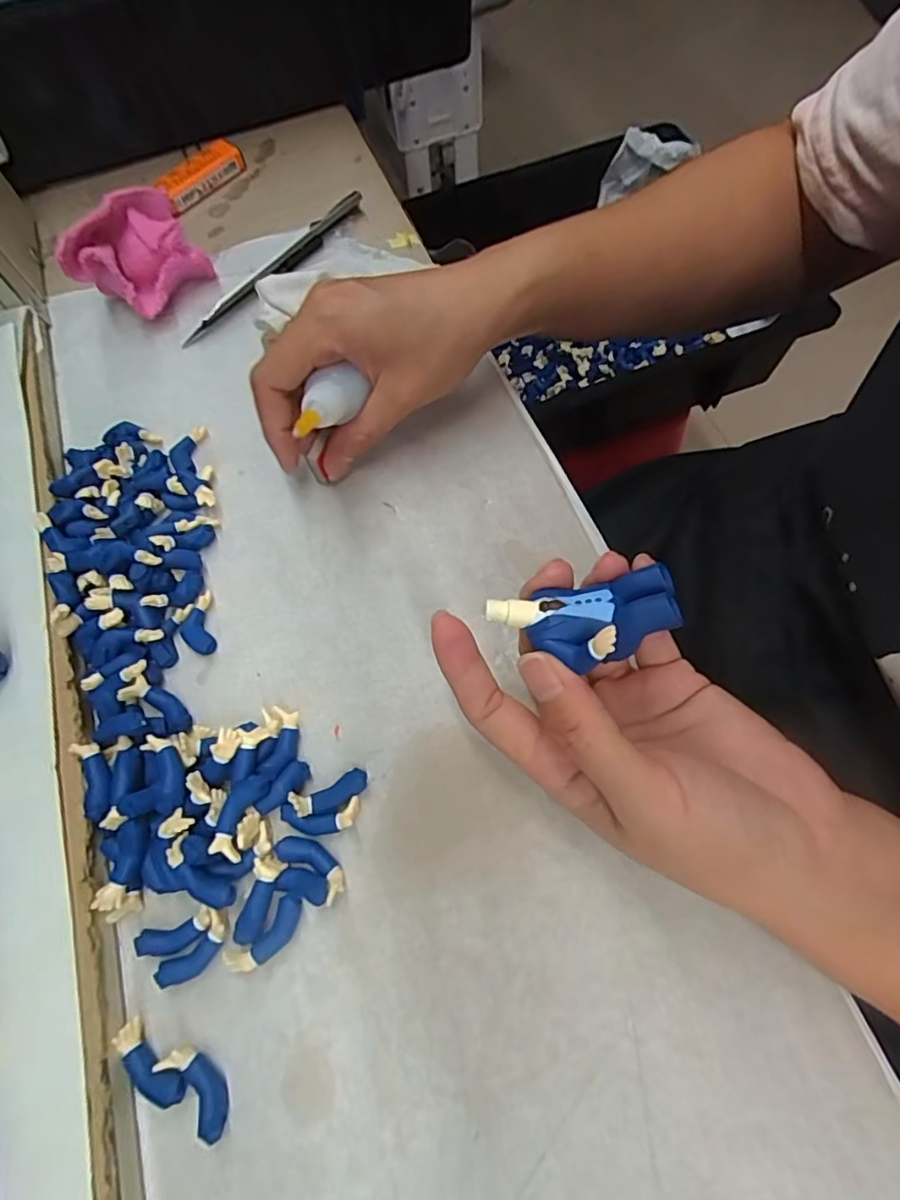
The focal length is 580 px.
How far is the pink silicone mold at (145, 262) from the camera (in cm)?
32.0
